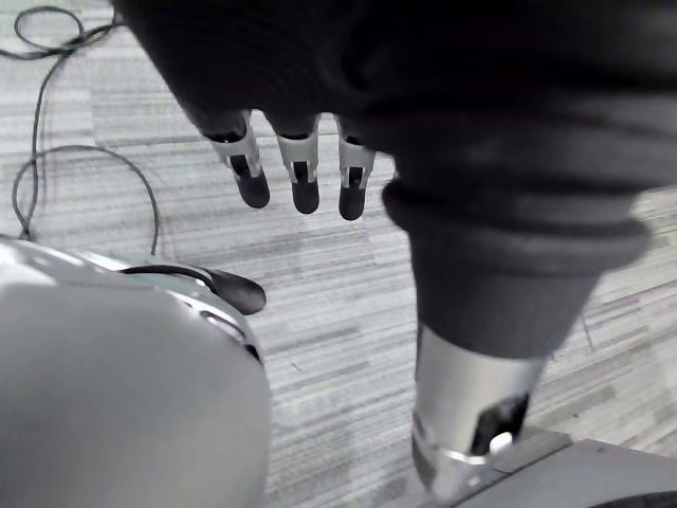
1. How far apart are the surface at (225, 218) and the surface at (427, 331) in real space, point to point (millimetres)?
549
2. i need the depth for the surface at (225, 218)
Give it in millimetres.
565
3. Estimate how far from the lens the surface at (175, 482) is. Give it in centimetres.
15.7
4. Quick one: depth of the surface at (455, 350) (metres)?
0.073
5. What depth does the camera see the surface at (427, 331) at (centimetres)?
7.8
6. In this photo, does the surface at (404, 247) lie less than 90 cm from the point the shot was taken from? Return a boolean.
True
